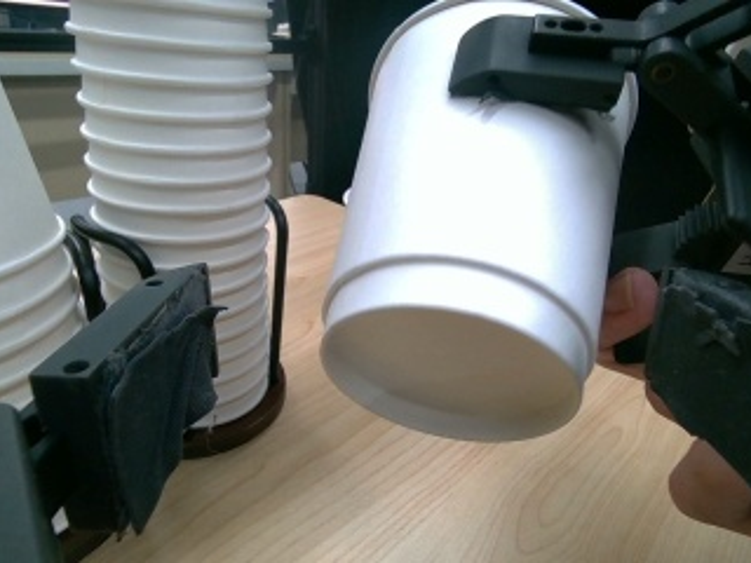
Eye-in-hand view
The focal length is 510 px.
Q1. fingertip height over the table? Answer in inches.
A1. Approx. 6.6 inches

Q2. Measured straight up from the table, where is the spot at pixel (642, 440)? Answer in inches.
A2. Approx. 0.0 inches

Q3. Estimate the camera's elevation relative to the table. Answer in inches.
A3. Approx. 9.0 inches

